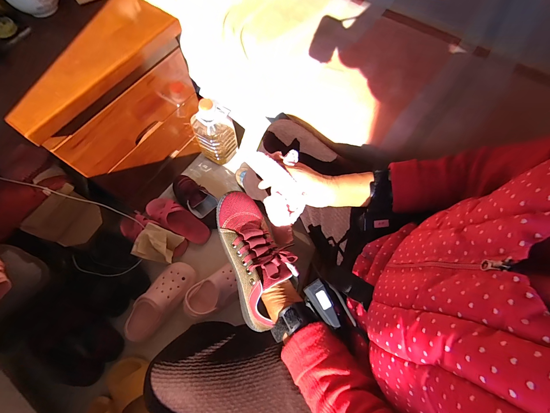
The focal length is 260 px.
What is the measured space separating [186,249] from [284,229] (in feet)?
1.738

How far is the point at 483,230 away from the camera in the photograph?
0.686ft

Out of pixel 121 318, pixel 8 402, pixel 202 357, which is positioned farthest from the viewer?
pixel 121 318

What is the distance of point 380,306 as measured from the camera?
0.286 m

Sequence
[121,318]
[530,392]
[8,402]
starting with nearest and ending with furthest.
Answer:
[530,392]
[8,402]
[121,318]

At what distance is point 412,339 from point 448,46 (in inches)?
24.49

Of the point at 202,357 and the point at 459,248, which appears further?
the point at 202,357

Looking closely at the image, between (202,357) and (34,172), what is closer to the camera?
(202,357)

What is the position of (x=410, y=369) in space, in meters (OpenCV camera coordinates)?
(0.117, 0.140, 0.226)

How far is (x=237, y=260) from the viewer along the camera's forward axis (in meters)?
0.411

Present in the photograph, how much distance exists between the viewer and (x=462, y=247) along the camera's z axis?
0.223 meters

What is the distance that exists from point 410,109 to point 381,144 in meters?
0.080

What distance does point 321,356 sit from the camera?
332mm

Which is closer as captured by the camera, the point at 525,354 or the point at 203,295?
the point at 525,354

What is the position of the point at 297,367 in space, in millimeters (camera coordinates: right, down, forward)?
(29, 208, 339)

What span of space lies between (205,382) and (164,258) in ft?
1.801

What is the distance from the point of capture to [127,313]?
2.816 ft

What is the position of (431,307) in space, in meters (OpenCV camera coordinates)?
(0.129, 0.083, 0.217)

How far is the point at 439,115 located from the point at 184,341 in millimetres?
616

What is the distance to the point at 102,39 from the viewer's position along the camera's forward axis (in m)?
0.611

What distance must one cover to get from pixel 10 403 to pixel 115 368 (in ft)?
0.708

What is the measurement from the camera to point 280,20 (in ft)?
1.978

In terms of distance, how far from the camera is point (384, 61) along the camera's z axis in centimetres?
53.0
